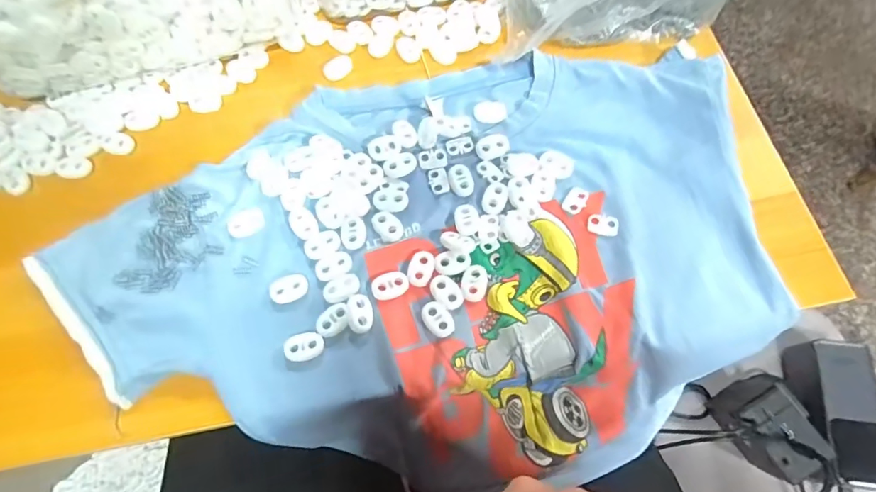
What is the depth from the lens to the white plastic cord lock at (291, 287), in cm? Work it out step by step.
Edges: (269, 295), (308, 282)
Physical size parallel to the image plane: about 2.4 cm
Size in pixels = sqrt((308 - 269)^2 + (295 - 282)^2) = 41 px
Focal length: about 480 px
Distance = focal length * physical size / size in pixels = 480 * 2.4 / 41 = 28.1 cm
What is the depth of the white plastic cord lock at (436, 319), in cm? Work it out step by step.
Edges: (425, 303), (450, 335)
Physical size parallel to the image plane: about 2.3 cm
Size in pixels = sqrt((450 - 425)^2 + (335 - 303)^2) = 41 px
Distance = focal length * physical size / size in pixels = 480 * 2.3 / 41 = 26.9 cm
